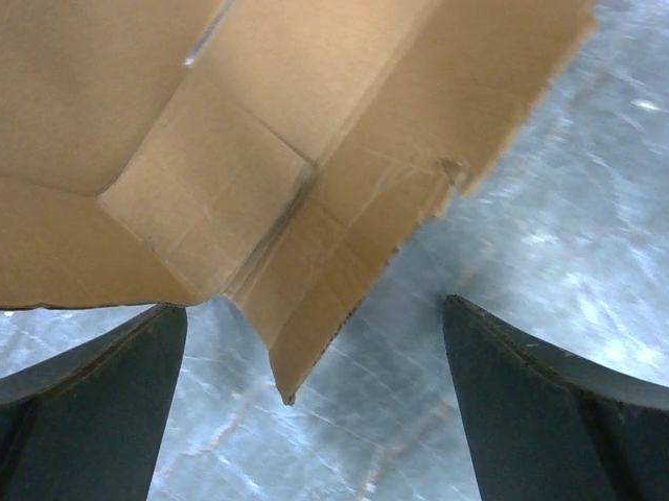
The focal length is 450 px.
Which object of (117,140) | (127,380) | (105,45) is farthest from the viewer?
(117,140)

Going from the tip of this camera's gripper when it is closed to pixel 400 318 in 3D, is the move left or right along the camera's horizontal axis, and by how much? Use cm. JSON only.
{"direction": "right", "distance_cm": 3.0}

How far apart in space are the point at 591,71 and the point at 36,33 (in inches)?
6.36

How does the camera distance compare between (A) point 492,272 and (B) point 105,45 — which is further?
(A) point 492,272

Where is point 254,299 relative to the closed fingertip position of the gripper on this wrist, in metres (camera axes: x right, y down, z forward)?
(-0.021, -0.002, 0.008)

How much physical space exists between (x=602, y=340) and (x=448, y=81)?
9.5 cm

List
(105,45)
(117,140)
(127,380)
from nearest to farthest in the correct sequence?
(127,380) → (105,45) → (117,140)

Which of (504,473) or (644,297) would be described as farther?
(644,297)

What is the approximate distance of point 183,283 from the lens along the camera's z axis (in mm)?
155

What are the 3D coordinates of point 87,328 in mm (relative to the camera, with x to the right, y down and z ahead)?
(-102, 32, 182)

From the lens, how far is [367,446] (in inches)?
6.33

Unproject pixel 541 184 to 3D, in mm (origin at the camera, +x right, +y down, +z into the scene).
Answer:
(67, -22, 149)

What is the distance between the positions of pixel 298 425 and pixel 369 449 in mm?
27

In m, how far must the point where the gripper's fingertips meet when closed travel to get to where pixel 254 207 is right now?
0.039

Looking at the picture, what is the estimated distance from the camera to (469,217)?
153mm

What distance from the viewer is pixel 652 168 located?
142 mm

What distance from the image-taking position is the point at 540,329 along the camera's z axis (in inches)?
5.89

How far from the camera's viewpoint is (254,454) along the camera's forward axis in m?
0.169

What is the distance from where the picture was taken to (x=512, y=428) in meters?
0.098

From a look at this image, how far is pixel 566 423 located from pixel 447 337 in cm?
6.8

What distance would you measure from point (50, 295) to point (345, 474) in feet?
0.378

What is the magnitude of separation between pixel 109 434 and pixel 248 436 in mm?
85

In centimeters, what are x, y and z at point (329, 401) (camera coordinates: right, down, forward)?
(-0.2, 5.5, 16.3)

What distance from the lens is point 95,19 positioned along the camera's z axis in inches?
4.92

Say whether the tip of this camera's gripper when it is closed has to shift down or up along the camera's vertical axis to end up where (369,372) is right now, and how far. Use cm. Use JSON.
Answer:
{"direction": "down", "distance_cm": 2.4}

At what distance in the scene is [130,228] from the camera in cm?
15.7
